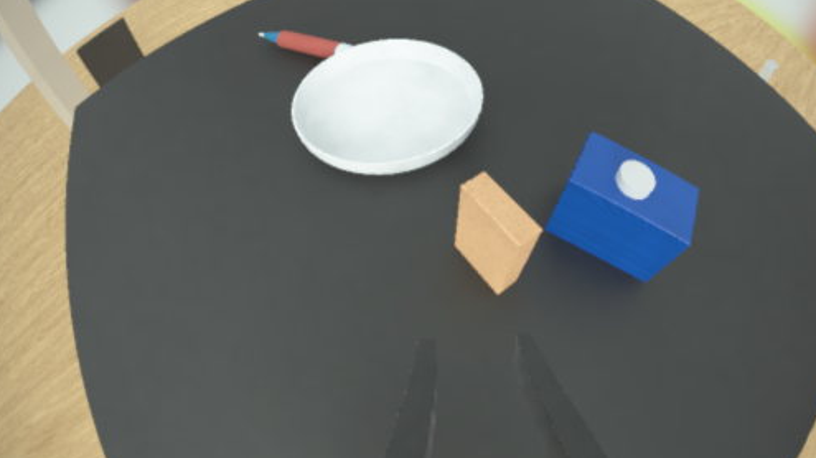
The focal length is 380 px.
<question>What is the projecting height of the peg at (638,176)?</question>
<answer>~6 millimetres</answer>
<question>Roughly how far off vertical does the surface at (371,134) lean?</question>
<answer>~90 deg</answer>
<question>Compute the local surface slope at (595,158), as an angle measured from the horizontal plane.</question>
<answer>~0 deg</answer>
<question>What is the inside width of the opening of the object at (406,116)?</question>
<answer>~135 millimetres</answer>
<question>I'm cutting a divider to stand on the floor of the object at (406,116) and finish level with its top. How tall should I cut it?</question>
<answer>~16 millimetres</answer>
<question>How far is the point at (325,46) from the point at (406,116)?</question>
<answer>~114 millimetres</answer>
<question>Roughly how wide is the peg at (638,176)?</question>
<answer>~21 millimetres</answer>
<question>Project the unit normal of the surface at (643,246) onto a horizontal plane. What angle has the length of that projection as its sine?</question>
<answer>~90 deg</answer>
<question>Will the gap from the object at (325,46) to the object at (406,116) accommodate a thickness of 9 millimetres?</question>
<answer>no</answer>
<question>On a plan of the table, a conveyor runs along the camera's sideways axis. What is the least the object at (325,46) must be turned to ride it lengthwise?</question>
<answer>~31 deg</answer>
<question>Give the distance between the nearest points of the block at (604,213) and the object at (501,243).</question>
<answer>~37 millimetres</answer>
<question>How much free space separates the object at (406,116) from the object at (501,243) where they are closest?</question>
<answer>~50 millimetres</answer>
